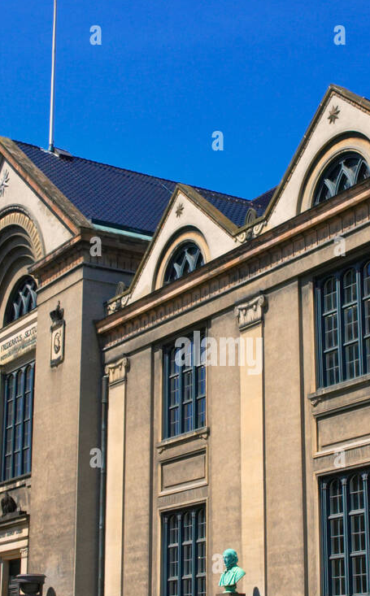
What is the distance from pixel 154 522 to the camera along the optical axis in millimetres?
30838

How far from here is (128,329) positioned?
3374cm

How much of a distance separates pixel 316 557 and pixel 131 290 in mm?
12442

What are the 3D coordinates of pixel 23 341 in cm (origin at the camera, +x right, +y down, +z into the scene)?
(-587, 161, 3980)

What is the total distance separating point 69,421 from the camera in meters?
34.3

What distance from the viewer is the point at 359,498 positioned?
2376 cm

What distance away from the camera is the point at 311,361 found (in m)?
25.9

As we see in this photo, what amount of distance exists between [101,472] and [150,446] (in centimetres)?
289

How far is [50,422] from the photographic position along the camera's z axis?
35.6 meters

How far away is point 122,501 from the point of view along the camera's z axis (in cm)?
3220

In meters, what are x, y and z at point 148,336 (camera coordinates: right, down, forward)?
(-1.10, 1.15, 32.70)

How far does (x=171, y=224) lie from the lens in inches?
1296

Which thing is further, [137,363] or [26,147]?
[26,147]

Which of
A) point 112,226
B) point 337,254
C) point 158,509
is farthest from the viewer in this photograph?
point 112,226

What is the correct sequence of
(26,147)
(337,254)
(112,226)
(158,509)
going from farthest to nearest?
1. (26,147)
2. (112,226)
3. (158,509)
4. (337,254)

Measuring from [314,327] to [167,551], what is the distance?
8.56 meters

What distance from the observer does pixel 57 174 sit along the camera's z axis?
134 ft

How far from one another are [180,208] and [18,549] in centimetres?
1347

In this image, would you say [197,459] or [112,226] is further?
[112,226]

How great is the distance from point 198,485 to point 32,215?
1411cm

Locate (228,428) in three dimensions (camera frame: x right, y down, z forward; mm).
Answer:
(1124, 3395, 28198)

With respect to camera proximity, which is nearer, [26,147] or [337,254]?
[337,254]

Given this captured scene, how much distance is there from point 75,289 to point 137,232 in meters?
2.87
